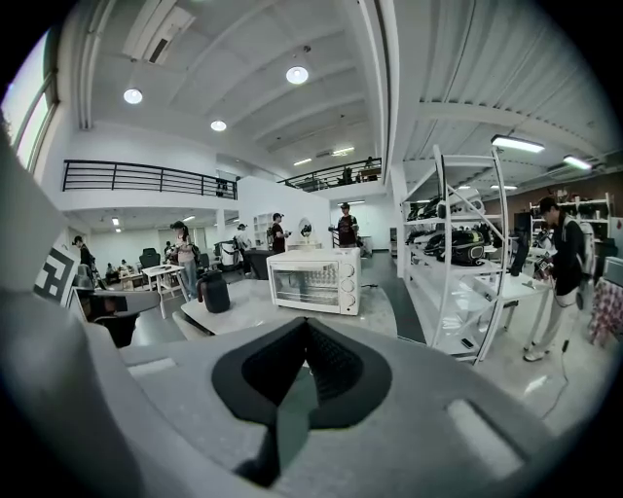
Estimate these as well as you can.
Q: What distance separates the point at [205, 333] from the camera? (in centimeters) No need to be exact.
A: About 51 cm.
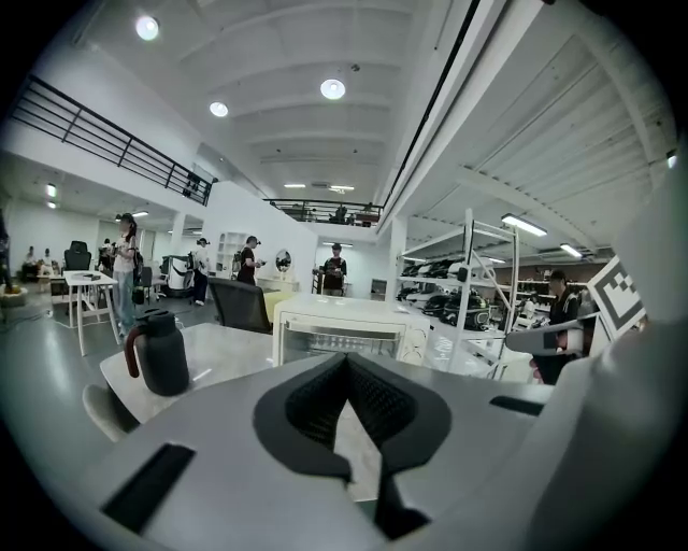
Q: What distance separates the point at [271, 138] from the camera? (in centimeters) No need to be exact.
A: About 435 cm.
